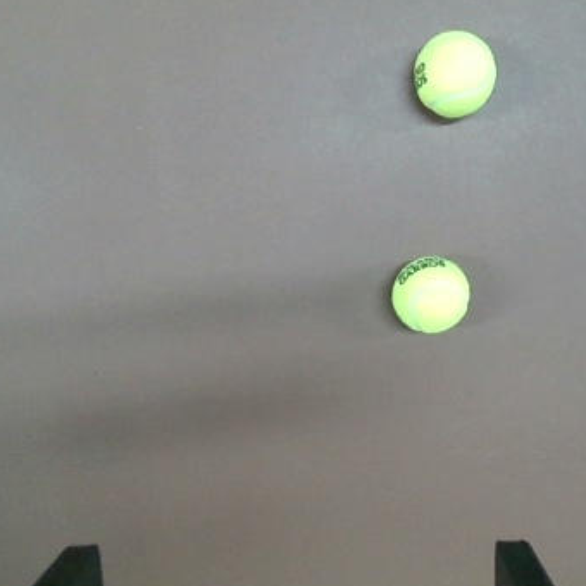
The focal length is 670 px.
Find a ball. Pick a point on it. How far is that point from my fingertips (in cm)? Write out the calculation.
Where the fingertips would meet: at (299, 554), depth ≈ 16.4 cm
Ball: at (455, 66), depth ≈ 53.4 cm
Ahead = object depth - fingertip depth = 53.4 - 16.4 = 37.0 cm
Right of the fingertips ≈ 10.1 cm
Down from the fingertips ≈ -25.6 cm
Straight-line distance = √(ahead² + right² + down²) = √(37.0² + 10.1² + (-25.6)²) = 46.1 cm
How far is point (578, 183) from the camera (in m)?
0.604
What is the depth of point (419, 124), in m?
0.597
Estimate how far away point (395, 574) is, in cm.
68.2
